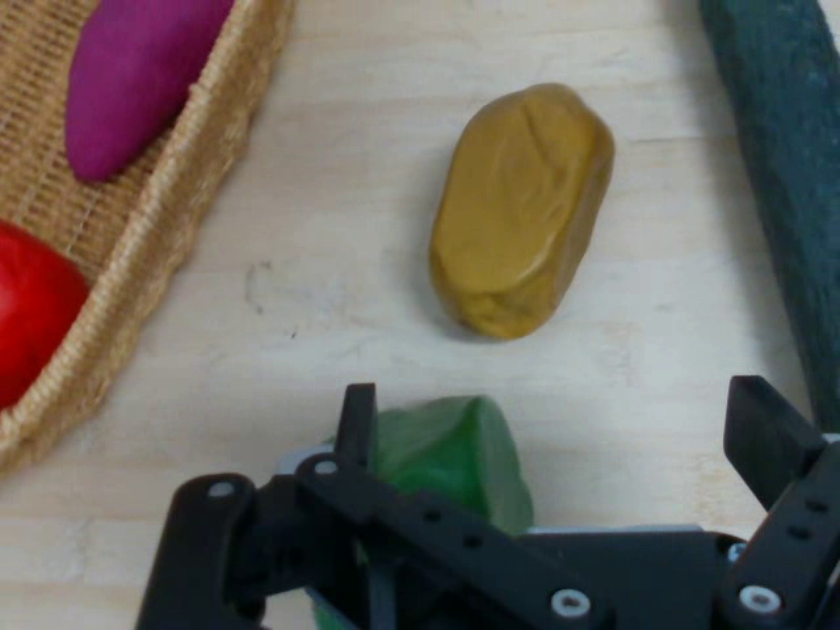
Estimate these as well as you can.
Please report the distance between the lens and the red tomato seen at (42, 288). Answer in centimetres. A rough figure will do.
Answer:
28 centimetres
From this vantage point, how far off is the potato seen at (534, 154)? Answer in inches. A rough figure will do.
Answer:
11 inches
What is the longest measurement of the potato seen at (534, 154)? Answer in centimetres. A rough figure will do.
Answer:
9 centimetres
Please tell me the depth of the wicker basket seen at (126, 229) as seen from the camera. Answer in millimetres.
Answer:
255 millimetres
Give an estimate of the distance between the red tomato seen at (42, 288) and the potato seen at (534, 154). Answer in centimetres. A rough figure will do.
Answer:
17 centimetres
